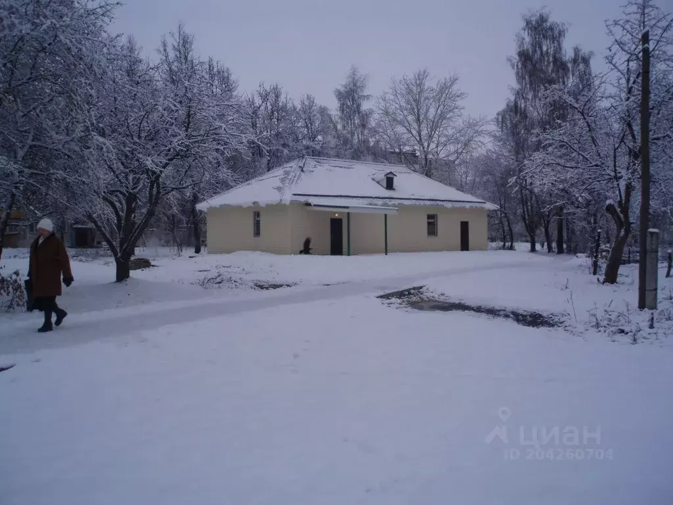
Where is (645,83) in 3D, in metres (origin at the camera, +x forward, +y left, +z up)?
(8.77, -5.96, 3.25)

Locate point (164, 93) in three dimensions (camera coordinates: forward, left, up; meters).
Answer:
(11.68, 4.41, 4.08)

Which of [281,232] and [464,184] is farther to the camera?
[464,184]

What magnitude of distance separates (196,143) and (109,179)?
2325 mm

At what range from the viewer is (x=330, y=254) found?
2602cm

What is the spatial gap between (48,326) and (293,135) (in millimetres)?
31480

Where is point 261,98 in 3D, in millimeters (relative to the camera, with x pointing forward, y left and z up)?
(36938, 6111, 12462)

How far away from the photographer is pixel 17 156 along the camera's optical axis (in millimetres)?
8836

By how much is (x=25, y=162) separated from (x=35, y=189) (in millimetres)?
742

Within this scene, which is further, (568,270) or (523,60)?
(523,60)

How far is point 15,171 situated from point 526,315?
9.75 metres

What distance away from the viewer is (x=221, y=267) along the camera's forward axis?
1750cm

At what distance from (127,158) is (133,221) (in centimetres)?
199

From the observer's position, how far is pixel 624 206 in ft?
41.1

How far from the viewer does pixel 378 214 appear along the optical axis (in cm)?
2670

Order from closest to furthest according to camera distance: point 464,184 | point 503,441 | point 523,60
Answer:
point 503,441, point 523,60, point 464,184

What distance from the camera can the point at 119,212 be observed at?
1284 centimetres

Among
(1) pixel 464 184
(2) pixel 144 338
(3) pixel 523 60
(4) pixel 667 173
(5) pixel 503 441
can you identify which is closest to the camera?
(5) pixel 503 441

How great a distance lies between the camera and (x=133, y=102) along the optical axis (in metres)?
11.3

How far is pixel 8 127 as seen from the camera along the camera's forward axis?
8898mm

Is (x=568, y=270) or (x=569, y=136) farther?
(x=568, y=270)

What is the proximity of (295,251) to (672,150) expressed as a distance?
1619 centimetres

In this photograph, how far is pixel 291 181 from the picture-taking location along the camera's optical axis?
2541 cm
